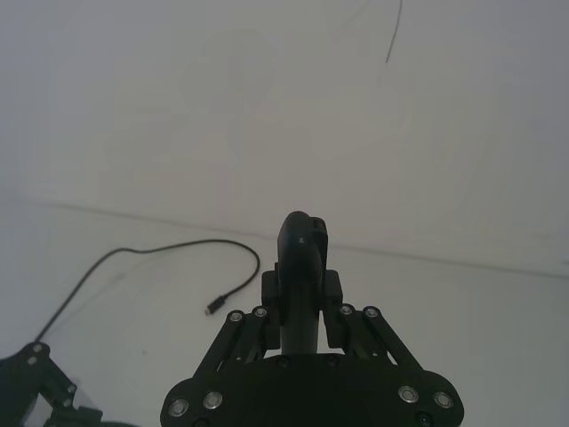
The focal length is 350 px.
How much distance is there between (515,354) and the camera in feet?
1.38

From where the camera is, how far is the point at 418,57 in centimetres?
50.0

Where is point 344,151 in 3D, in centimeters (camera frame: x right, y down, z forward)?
(9.7, -10.3, 58.0)

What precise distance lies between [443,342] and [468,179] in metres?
0.27

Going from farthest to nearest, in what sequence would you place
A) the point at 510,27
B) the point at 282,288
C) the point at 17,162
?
the point at 17,162 → the point at 510,27 → the point at 282,288

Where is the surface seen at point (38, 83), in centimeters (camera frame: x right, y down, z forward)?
(-46.1, -24.3, 64.4)

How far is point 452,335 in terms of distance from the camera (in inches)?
17.45

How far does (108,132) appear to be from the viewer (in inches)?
25.91

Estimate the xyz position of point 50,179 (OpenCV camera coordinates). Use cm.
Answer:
(-50.2, -7.3, 73.6)

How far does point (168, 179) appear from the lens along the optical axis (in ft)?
2.21

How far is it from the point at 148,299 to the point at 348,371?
429 millimetres

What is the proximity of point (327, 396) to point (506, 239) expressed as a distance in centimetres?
60.1

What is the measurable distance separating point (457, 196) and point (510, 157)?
0.311 ft

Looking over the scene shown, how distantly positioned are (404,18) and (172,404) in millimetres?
543

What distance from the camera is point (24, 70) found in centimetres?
63.9

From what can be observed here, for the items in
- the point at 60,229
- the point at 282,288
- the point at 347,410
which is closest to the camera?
the point at 347,410

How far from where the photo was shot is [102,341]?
0.41 meters

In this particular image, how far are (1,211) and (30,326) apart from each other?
0.41m

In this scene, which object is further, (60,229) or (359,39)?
(60,229)

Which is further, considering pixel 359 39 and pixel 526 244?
pixel 526 244

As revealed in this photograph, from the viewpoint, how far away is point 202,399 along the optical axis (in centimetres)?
9.9

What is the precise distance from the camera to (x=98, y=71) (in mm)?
610

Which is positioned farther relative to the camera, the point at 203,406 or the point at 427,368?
the point at 427,368
